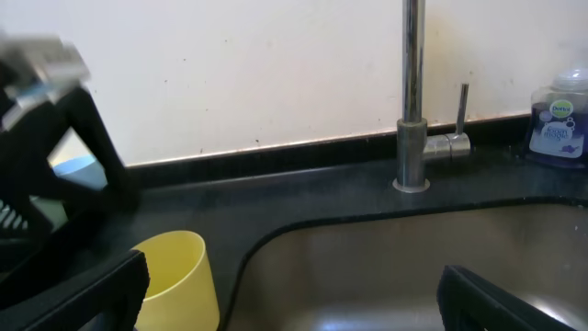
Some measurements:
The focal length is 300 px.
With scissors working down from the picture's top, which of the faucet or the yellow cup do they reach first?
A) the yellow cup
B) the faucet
B
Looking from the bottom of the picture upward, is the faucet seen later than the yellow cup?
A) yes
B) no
A
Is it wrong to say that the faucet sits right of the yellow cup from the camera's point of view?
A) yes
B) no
B
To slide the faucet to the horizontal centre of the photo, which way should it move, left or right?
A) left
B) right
A
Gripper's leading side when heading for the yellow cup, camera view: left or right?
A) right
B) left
B
